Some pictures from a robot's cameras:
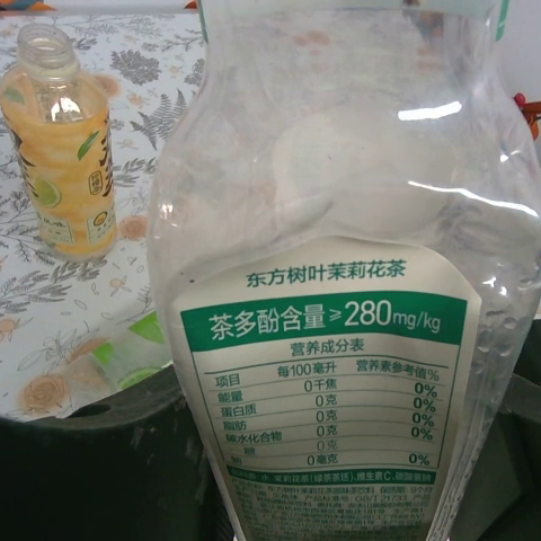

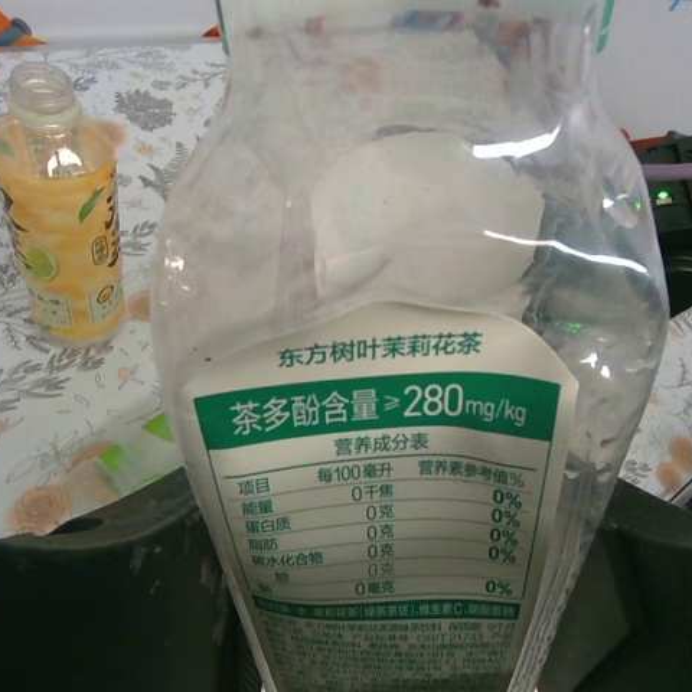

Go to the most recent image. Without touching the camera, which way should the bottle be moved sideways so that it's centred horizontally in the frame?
right
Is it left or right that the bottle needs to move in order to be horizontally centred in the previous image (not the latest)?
right
